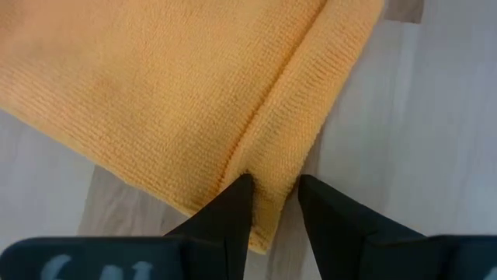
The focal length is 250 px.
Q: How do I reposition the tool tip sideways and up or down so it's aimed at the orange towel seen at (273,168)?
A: To face the orange towel seen at (273,168) head-on, the hand should translate 0.0 in to the left and 0.4 in up.
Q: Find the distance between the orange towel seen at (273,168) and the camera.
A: The camera is separated from the orange towel seen at (273,168) by 4.0 in.
